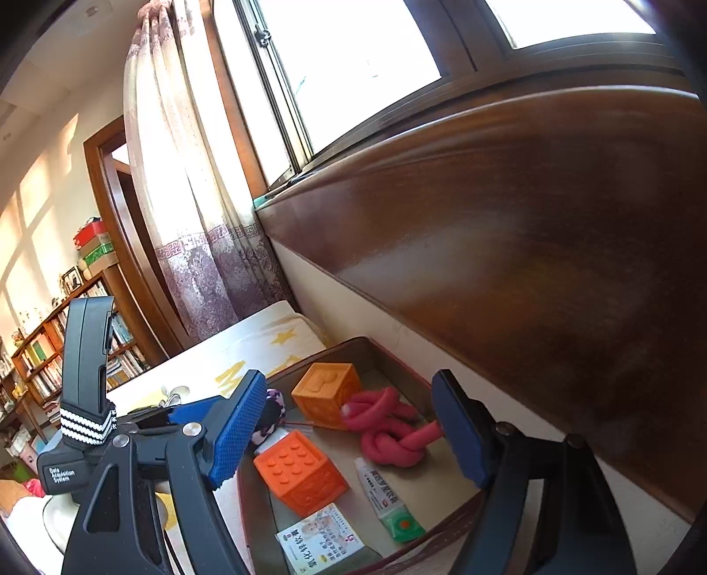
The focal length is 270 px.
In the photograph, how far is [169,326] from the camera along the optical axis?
65.42 inches

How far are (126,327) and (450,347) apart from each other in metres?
1.970

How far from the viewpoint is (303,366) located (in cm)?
31.4

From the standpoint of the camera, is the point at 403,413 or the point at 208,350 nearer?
the point at 403,413

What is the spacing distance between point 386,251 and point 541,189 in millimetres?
110

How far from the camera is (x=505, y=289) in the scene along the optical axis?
0.084m

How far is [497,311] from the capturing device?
0.093 meters

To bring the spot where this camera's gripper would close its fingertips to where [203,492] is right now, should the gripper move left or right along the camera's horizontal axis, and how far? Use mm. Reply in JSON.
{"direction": "left", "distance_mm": 36}

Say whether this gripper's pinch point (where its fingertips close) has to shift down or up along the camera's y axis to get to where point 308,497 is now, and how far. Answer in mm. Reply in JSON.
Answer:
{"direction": "down", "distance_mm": 119}

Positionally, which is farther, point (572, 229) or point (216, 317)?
point (216, 317)

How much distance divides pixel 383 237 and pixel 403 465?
0.584ft

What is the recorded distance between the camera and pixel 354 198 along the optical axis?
164 millimetres

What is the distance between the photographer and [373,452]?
0.211m

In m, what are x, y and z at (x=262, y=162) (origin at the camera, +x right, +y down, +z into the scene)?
(-0.345, -0.570, 0.974)

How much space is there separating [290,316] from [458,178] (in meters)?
0.549

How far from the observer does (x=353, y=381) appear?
27.8 cm

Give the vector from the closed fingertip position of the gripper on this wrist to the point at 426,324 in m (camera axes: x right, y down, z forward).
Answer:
(0.046, -0.023, 0.026)

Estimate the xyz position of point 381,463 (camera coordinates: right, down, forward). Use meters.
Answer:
(0.031, 0.140, 0.205)

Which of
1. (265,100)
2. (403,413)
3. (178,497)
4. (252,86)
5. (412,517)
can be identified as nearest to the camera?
(178,497)

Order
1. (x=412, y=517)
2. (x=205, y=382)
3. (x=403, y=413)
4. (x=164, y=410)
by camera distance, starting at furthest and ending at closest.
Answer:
(x=205, y=382) → (x=403, y=413) → (x=164, y=410) → (x=412, y=517)

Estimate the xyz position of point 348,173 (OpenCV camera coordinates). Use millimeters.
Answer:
(1, -79, 153)

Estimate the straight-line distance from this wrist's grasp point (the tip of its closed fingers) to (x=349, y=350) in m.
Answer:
0.194

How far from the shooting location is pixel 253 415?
94 millimetres

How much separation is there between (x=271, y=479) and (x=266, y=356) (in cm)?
31.9

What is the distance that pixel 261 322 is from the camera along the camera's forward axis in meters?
0.657

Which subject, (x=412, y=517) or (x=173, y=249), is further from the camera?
(x=173, y=249)

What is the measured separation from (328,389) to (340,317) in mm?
160
